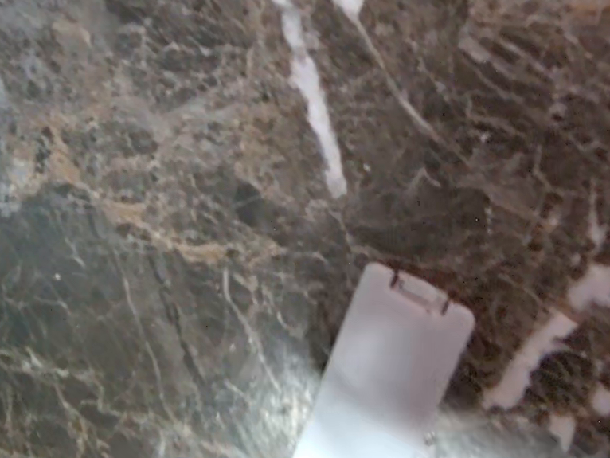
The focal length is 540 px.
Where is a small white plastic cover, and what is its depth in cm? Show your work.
Position in the image: (403, 338)
Edge pixels: (321, 384), (429, 430)
Size in pixels = sqrt((429 - 321)**2 + (430 - 384)**2) = 117 px
Real size ~ 2.5 cm
Depth = focal length * real size / size in pixels = 540 * 2.5 / 117 = 11.5 cm
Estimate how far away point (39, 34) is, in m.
0.139
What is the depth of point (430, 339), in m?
0.111
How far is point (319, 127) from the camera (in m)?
0.123
